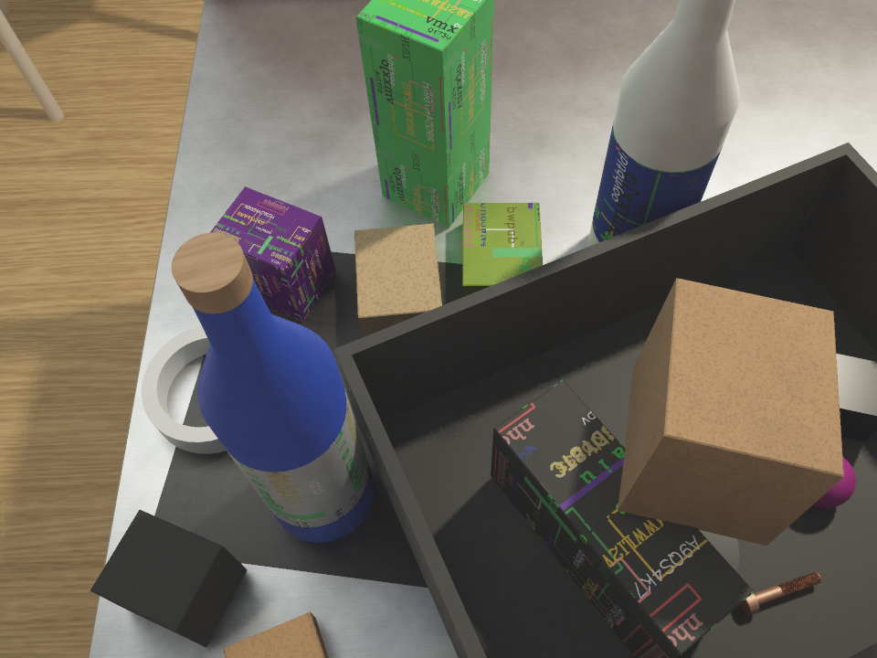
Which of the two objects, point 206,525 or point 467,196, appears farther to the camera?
point 467,196

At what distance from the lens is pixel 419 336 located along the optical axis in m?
0.537

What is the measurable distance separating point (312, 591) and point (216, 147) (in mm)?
427

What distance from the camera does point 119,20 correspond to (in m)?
1.778

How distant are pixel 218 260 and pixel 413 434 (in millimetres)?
307

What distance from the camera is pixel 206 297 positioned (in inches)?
13.11

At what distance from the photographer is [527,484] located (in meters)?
0.519

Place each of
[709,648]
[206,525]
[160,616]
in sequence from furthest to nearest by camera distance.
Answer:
[206,525]
[709,648]
[160,616]

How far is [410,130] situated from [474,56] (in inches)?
2.98

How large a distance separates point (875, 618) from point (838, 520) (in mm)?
67

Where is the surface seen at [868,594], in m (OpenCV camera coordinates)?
(0.290, 0.179, 0.547)

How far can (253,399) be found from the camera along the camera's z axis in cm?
39.8

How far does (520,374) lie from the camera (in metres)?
0.637

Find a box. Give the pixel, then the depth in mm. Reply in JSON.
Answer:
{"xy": [171, 578], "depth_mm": 506}

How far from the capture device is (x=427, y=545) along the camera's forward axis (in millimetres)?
457

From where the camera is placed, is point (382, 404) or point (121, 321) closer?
point (382, 404)

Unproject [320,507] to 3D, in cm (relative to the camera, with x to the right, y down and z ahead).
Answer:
(-7.5, 11.3, 51.5)

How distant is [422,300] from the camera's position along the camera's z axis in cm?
63.6
